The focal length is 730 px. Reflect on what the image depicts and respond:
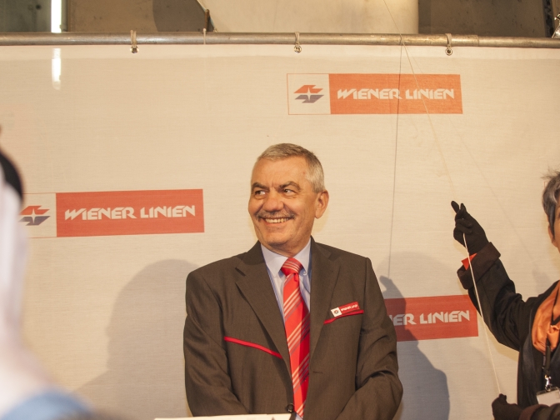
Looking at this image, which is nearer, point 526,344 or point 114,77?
point 526,344

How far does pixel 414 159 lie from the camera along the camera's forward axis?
11.5 ft

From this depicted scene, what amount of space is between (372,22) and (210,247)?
4.73 feet

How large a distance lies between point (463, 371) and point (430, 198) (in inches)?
33.0

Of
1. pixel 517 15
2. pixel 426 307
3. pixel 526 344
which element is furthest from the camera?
pixel 517 15

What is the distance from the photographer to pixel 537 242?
3.40 m

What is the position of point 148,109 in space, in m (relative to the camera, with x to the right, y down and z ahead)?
(-0.60, -0.47, 3.52)

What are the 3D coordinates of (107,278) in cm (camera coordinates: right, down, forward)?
(-77, 32, 338)

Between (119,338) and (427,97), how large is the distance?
185cm

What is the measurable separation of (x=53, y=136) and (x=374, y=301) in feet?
5.57

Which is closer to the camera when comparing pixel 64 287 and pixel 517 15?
pixel 64 287

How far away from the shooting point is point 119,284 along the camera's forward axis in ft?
11.1

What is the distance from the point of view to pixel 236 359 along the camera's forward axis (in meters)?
2.62

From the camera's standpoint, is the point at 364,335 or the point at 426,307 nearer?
the point at 364,335

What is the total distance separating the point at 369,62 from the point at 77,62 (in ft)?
4.49

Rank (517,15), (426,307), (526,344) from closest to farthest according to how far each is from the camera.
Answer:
1. (526,344)
2. (426,307)
3. (517,15)

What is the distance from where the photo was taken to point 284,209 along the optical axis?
2.86 metres

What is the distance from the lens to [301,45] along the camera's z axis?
3558 millimetres

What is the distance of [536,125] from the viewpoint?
353cm

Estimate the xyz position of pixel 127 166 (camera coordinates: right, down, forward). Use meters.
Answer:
(-0.69, -0.20, 3.47)

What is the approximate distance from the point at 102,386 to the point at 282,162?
1.32 metres

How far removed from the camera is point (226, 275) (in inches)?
110

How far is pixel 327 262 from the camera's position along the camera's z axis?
289 cm
